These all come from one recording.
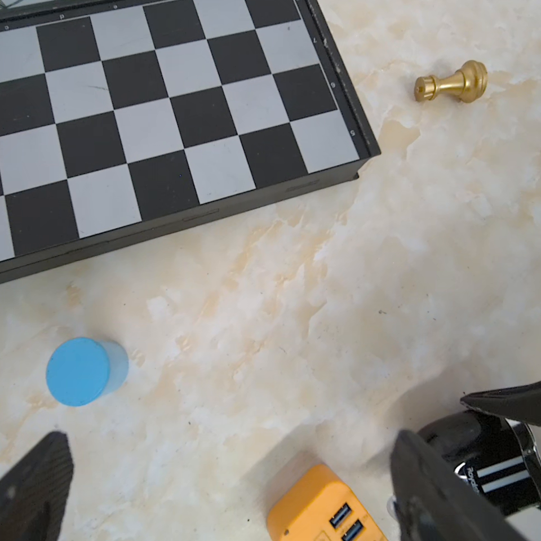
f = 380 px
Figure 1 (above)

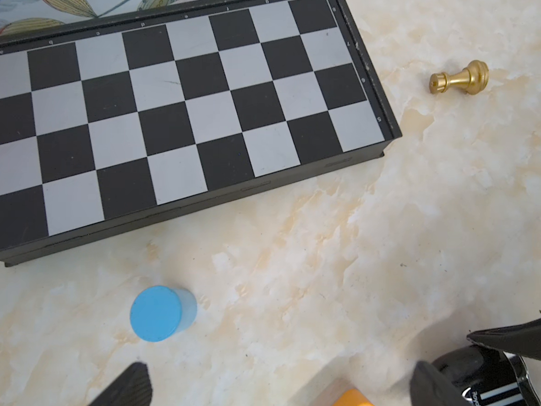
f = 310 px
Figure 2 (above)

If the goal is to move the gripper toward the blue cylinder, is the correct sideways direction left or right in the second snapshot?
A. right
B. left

B

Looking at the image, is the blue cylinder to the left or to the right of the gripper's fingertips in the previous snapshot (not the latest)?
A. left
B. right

A

